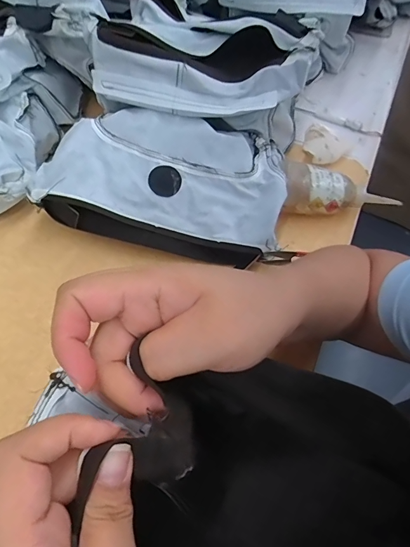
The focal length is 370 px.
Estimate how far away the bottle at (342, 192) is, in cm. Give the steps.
Edge pixels: (286, 189), (402, 204)
Real size ~ 15.4 cm
Apparent size = sqrt((402 - 286)**2 + (204 - 189)**2) = 117 px
Depth = focal length * real size / apparent size = 370 * 15.4 / 117 = 48.7 cm
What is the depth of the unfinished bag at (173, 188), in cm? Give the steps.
Edge pixels: (29, 184), (276, 247)
Real size ~ 32.1 cm
Apparent size = sqrt((276 - 29)**2 + (247 - 184)**2) = 255 px
Depth = focal length * real size / apparent size = 370 * 32.1 / 255 = 46.6 cm
